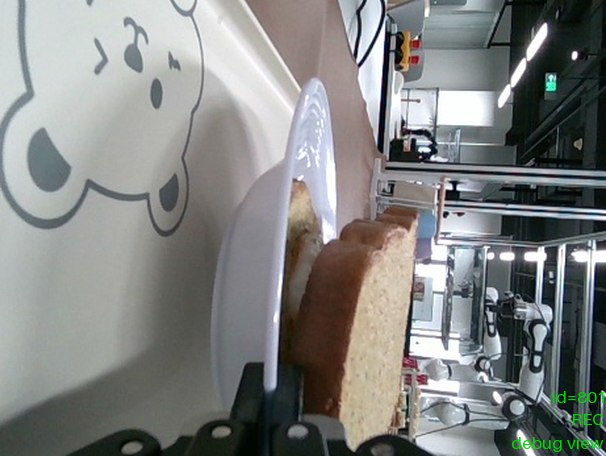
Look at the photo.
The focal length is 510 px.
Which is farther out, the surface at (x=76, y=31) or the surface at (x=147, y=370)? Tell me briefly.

The surface at (x=147, y=370) lies farther out.

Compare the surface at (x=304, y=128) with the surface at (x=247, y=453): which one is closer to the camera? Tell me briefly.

The surface at (x=247, y=453).

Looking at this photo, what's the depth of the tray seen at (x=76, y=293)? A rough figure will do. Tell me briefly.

That's 15 centimeters.

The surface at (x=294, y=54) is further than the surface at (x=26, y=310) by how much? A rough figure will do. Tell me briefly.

My estimate is 26 centimeters.

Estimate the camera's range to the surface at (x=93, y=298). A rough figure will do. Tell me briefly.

Looks like 16 centimeters.

